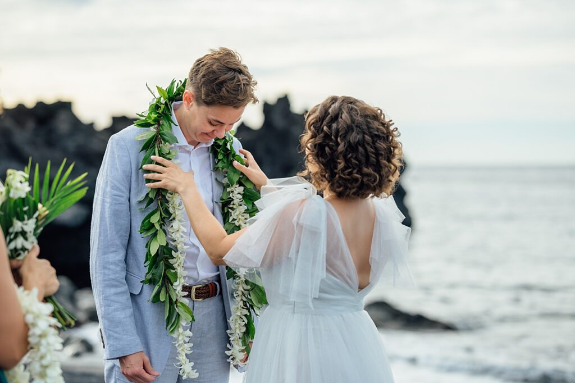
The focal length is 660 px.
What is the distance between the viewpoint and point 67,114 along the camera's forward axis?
18.6m

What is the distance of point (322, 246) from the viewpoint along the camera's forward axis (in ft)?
9.71

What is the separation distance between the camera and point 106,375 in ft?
10.8

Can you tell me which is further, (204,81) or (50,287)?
(204,81)

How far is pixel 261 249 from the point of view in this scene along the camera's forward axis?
299 cm

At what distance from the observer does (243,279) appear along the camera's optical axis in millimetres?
3543

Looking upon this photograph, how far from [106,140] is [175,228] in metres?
15.6

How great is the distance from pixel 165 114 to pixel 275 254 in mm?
969

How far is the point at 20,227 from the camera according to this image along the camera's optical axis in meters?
2.31

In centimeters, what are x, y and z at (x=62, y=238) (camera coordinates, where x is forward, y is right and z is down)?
(1788, -610, 127)

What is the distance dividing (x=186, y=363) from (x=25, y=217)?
1307mm

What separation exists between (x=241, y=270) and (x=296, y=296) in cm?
58

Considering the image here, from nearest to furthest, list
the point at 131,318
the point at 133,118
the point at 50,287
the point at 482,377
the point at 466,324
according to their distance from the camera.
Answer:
1. the point at 50,287
2. the point at 131,318
3. the point at 482,377
4. the point at 466,324
5. the point at 133,118

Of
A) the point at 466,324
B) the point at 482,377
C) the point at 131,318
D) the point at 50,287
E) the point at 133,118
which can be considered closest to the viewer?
the point at 50,287

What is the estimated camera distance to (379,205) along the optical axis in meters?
3.25

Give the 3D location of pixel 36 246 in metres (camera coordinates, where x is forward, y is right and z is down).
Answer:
(2.36, -0.90, 0.20)

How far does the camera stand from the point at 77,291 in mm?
15641

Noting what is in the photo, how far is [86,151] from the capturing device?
59.2 feet

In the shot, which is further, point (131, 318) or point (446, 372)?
point (446, 372)

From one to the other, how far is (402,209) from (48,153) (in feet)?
35.7

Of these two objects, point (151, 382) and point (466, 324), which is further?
point (466, 324)

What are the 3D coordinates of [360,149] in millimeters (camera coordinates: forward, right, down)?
(2896, 321, -183)

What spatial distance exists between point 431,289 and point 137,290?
18.5 m
